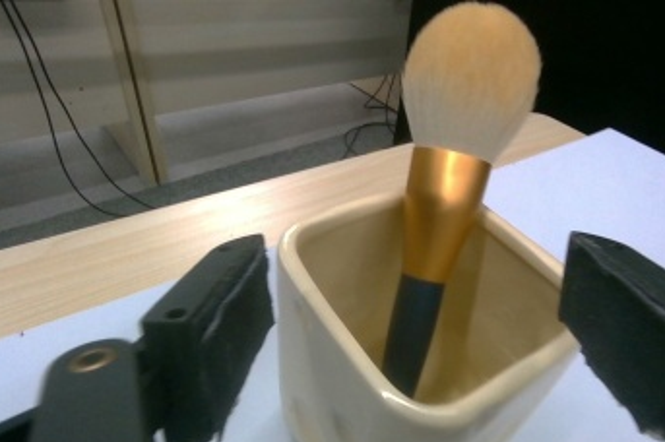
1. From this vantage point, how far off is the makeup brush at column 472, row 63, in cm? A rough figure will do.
13
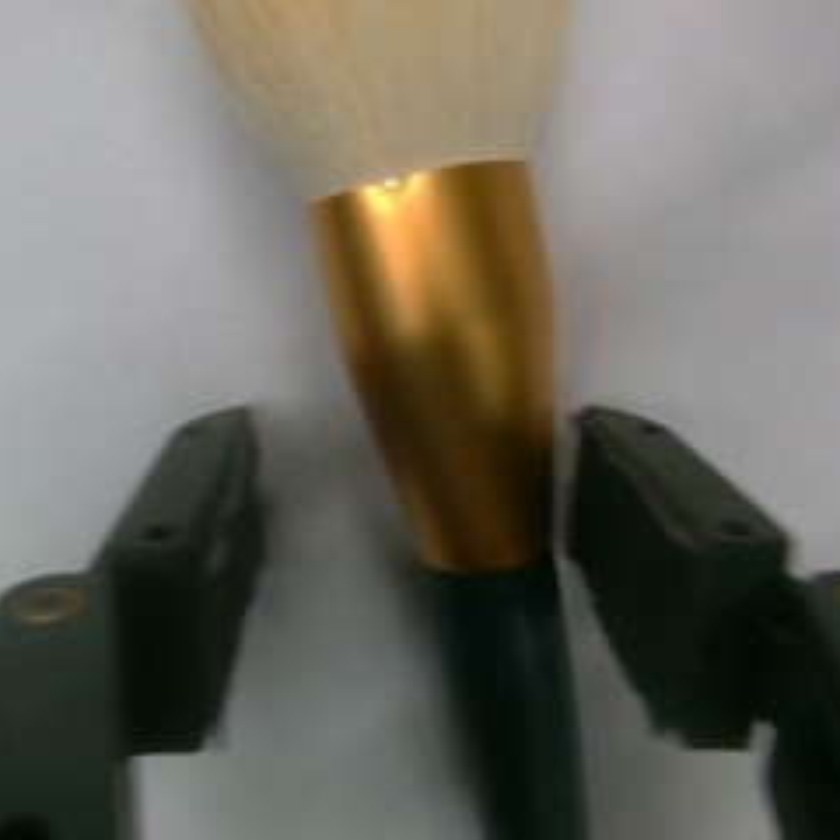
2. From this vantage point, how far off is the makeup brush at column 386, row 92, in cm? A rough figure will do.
6
